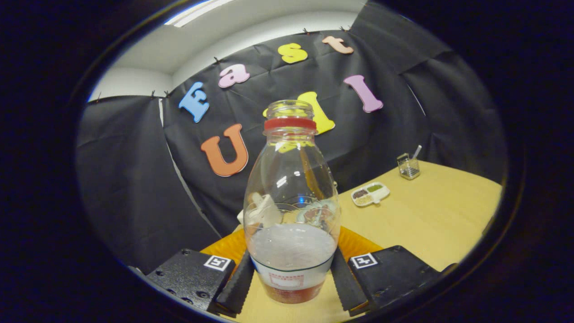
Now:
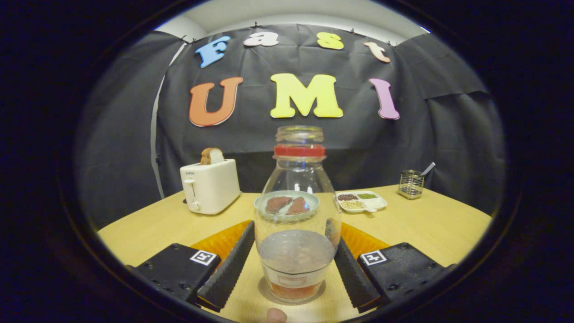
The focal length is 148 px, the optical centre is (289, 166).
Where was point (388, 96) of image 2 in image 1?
[365, 89]
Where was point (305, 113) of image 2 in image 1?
hidden
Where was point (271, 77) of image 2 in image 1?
[263, 113]
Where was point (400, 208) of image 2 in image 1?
[402, 191]
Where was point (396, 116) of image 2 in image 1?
[379, 105]
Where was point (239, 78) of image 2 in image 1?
[237, 124]
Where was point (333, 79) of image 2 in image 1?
[314, 93]
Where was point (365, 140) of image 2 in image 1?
[362, 138]
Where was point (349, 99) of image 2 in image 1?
[334, 107]
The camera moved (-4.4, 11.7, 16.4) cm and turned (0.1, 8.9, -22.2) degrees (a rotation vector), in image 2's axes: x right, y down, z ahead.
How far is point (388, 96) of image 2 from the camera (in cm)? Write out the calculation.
Same point in image 1: (365, 89)
Lens distortion: too large to triangulate
Depth by eye ≈ 63.0 cm
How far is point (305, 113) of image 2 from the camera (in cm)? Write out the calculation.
Same point in image 1: hidden, so can't triangulate
Depth by eye ≈ 63.1 cm
